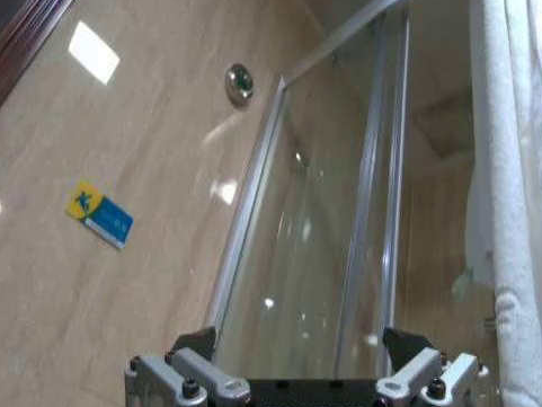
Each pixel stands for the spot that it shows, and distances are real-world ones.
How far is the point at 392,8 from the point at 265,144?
429 mm

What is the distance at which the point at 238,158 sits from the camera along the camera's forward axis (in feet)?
3.368

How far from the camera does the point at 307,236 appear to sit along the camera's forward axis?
1039 millimetres

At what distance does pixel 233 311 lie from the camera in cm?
83.8

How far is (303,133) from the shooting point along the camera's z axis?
3.794 feet

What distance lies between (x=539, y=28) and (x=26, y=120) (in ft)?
2.963

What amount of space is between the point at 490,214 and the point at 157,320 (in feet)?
2.055

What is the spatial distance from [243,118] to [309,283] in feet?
1.325

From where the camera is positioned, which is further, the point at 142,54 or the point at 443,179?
the point at 443,179

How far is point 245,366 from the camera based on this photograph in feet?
2.602

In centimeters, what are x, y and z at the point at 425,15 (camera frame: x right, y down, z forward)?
(38.5, -35.0, 91.0)

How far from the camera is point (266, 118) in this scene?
3.675 ft

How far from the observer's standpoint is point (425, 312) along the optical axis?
138.2 cm

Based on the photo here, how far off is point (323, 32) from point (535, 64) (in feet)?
3.162

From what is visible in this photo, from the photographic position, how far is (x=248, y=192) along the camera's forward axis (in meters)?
1.002

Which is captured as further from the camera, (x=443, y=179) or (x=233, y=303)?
(x=443, y=179)

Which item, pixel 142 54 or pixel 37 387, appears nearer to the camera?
pixel 37 387

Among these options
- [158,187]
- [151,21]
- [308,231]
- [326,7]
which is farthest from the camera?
[326,7]

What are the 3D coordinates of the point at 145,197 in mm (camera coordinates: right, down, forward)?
(-270, -9, 808)

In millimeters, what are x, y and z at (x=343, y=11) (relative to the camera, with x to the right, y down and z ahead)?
(269, -530, 1364)

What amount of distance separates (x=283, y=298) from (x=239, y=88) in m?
0.471

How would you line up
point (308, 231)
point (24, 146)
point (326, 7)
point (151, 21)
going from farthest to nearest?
point (326, 7) → point (308, 231) → point (151, 21) → point (24, 146)

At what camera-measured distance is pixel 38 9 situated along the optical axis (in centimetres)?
76.0
